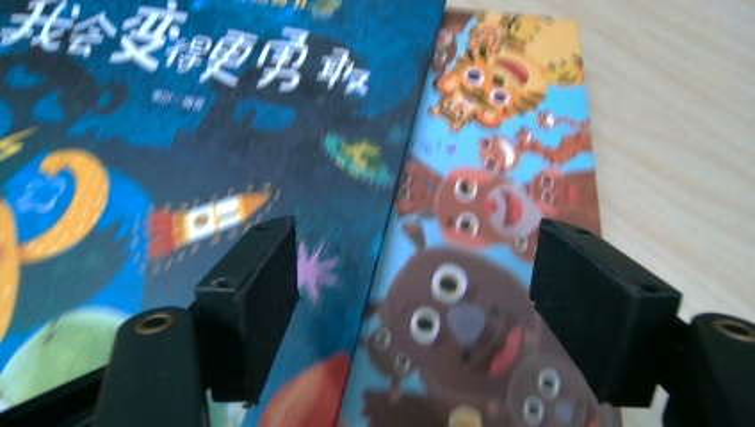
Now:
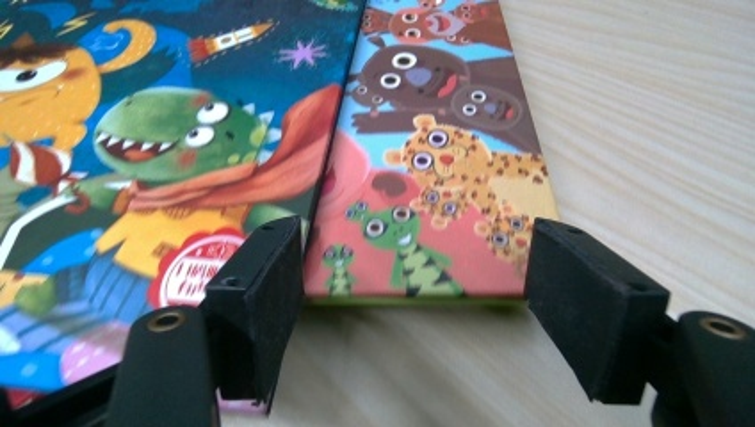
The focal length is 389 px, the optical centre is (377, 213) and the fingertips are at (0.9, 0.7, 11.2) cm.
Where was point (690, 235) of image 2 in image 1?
out of view
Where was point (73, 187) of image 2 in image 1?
out of view
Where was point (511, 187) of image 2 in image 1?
out of view
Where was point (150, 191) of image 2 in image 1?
out of view
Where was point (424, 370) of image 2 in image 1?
out of view
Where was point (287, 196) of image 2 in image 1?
out of view
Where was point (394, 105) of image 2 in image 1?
[425, 382]
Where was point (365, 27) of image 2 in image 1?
[402, 200]
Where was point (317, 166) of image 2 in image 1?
out of view
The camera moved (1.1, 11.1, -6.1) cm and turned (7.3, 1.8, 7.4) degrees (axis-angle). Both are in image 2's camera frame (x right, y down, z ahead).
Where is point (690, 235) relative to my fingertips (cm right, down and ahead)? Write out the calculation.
Same point in image 1: out of view, so can't triangulate
Estimated depth ~ 15.9 cm
Right of the camera ~ 13.0 cm
Down from the camera ~ 0.9 cm
Offset = (right, down, depth) - fingertips = (13.0, 0.9, 15.9) - (0.9, 0.7, 11.2) = (12.1, 0.2, 4.7) cm
Would the fingertips close on that exact spot? no
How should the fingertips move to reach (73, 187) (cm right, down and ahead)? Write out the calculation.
Same point in image 1: out of view, so can't triangulate
Estimated depth ~ 13.7 cm
Right of the camera = (x - centre x) * depth / focal length = (73 - 377) * 13.7 / 389 = -10.7 cm
Down from the camera = (y - centre y) * depth / focal length = (187 - 213) * 13.7 / 389 = -0.9 cm
Offset = (right, down, depth) - fingertips = (-10.7, -0.9, 13.7) - (0.9, 0.7, 11.2) = (-11.6, -1.6, 2.5) cm
Would the fingertips close on that exact spot? no
